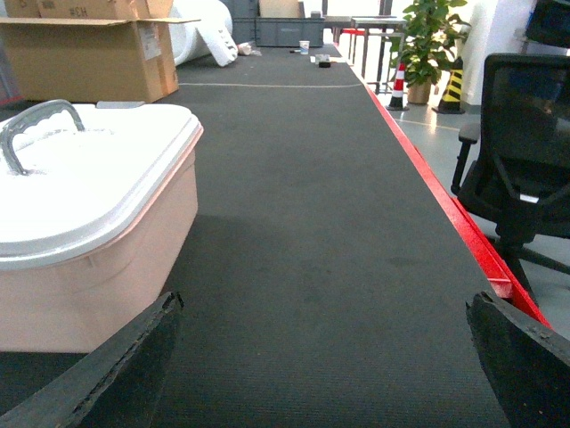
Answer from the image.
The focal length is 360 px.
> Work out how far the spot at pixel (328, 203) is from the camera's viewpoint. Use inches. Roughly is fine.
24 in
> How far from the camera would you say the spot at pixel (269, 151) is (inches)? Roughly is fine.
33 in
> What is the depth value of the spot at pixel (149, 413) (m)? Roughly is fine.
0.09 m
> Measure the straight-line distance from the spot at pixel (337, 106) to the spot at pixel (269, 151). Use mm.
478 mm
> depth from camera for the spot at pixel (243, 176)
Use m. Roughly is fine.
0.71 m
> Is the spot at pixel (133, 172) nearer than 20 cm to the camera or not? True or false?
False
